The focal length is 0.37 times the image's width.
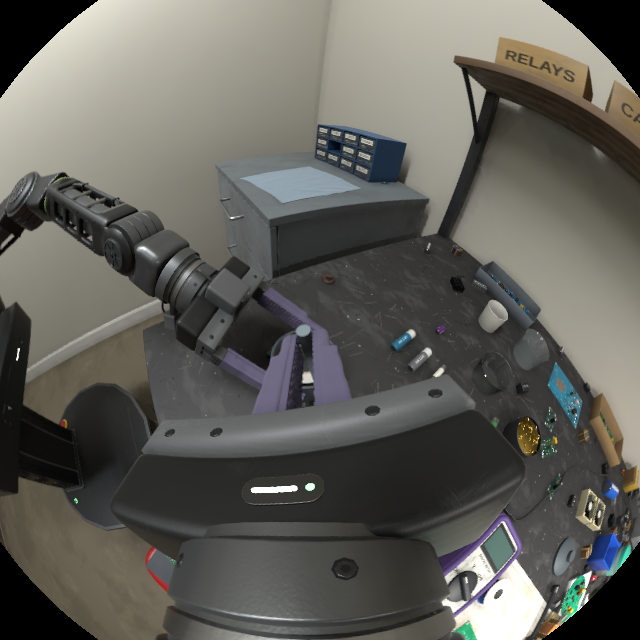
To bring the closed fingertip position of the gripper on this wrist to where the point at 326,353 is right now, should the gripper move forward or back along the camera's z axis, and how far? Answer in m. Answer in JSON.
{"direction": "back", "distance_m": 0.049}

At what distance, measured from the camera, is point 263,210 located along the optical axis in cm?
42.2

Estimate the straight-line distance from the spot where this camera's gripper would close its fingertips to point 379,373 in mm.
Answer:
169

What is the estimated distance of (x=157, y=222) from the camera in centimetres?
21.3

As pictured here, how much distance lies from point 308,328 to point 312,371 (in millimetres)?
52

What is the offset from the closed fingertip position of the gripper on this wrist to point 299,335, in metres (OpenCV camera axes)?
(-0.005, -0.009, -0.015)

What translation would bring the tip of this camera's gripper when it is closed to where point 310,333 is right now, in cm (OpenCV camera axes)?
(0.3, -1.1, -1.3)

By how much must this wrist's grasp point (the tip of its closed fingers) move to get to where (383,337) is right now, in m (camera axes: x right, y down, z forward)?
(0.108, 0.007, 0.171)

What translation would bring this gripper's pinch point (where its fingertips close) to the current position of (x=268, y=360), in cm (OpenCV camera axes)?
(-6.1, 3.5, 12.8)

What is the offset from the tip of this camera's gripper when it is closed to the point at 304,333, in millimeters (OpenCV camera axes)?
(-2, -11, -15)

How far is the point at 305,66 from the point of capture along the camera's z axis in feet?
1.980

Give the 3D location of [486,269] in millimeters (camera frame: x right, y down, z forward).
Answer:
(452, -137, 516)

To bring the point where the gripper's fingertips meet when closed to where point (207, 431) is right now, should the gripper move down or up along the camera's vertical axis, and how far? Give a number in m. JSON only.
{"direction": "down", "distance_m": 0.017}

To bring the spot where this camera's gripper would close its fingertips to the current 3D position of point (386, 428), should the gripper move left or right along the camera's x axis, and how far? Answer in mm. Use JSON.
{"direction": "right", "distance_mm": 27}

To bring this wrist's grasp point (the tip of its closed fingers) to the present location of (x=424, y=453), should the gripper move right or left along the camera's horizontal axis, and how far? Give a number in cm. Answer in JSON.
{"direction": "right", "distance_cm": 3.3}

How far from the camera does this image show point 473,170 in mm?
426

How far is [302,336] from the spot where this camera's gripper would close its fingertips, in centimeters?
1.8

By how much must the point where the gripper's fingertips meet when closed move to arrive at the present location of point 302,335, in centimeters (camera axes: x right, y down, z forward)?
(-0.3, -0.9, -1.6)
